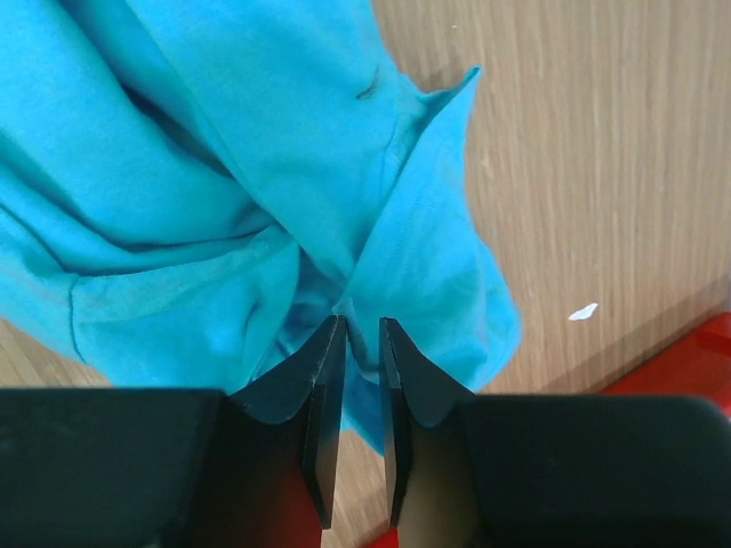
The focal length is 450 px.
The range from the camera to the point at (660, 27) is 11.1 inches.
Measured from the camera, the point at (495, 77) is 9.4 inches away.
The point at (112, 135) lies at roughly 5.5 inches from the camera.
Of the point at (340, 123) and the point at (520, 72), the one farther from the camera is the point at (520, 72).
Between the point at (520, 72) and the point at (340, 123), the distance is 5.2 inches.
